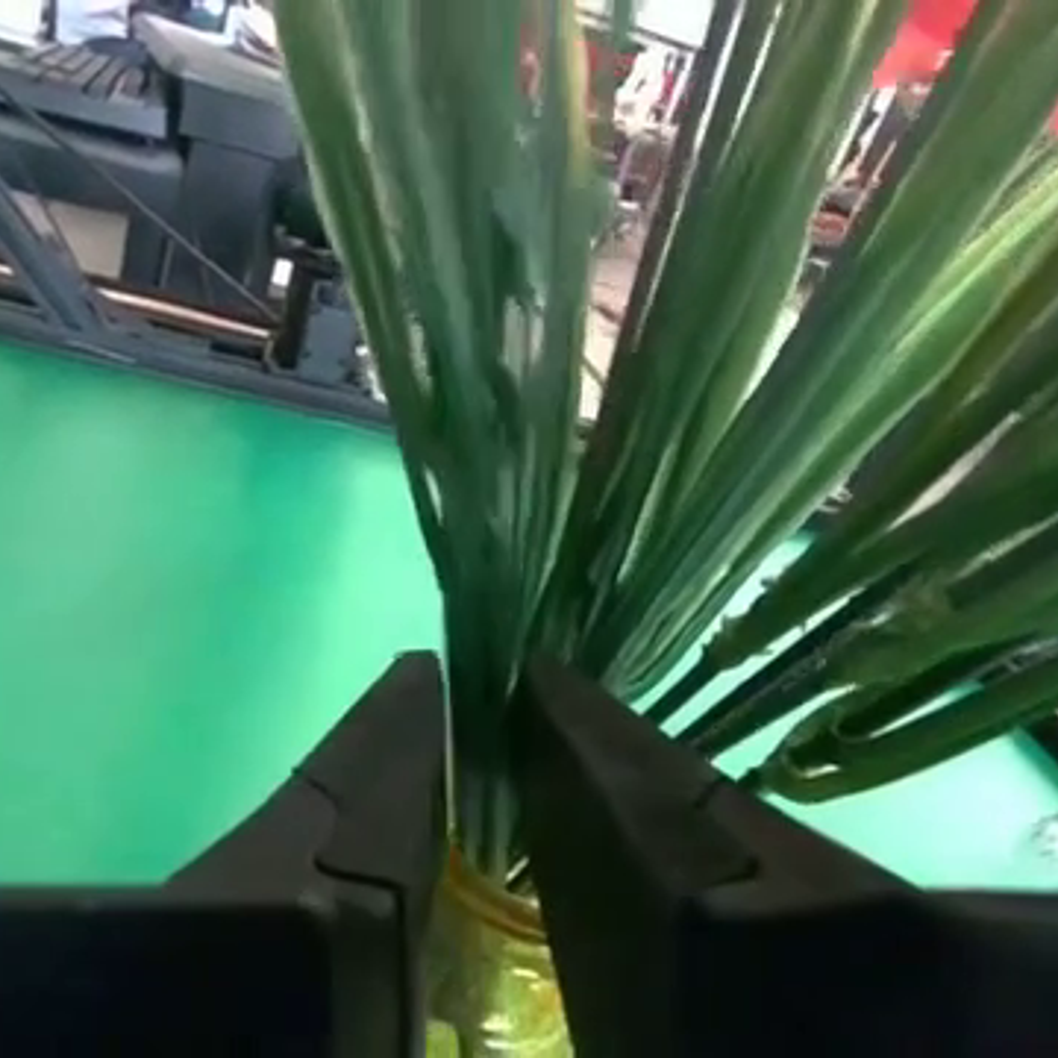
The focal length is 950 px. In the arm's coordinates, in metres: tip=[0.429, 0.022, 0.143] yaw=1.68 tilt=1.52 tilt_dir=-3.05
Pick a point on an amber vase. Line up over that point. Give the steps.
Amber vase: pixel (492, 997)
Spot straight below the gripper: (484, 696)
Offset right in the picture ≈ 0.011 m
Offset up in the picture ≈ -0.010 m
Picture right, in the arm's axes = (cos(yaw), sin(yaw)) = (cos(1.68), sin(1.68)) = (-0.109, 0.994)
Picture up, in the arm's axes = (-sin(yaw), cos(yaw)) = (-0.994, -0.109)
Move = offset right · picture right + offset up · picture up = 0.011 · (-0.109, 0.994) + (-0.010) · (-0.994, -0.109) = (0.009, 0.012) m
Goal = tip + move = (0.429, 0.022) + (0.009, 0.012) = (0.438, 0.034) m
Distance to move = √(0.009² + 0.012²) = 0.015 m
Lined up before moving (within 0.02 m)? 0.015 < 0.02, so yes
